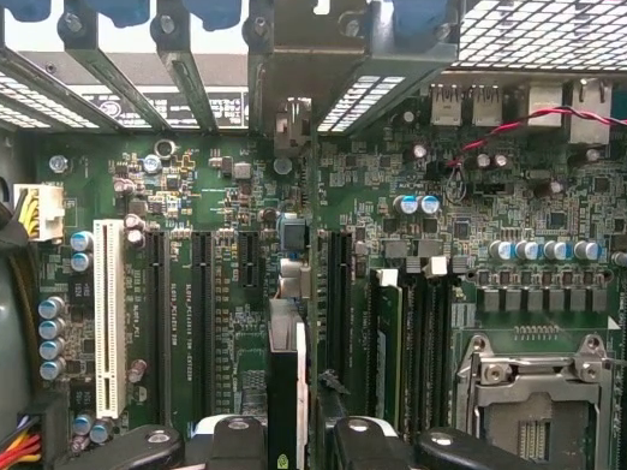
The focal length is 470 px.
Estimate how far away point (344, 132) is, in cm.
20.5
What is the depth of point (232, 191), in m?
0.214
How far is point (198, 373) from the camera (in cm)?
21.7
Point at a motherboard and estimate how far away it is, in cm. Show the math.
Position in the image: (453, 277)
Edge pixels: (43, 325), (626, 284)
Apparent size = √((626 - 43)² + (325 - 284)²) = 584 px
True size ≈ 27.0 cm
Depth = focal length × true size / apparent size = 470 × 27.0 / 584 = 21.7 cm
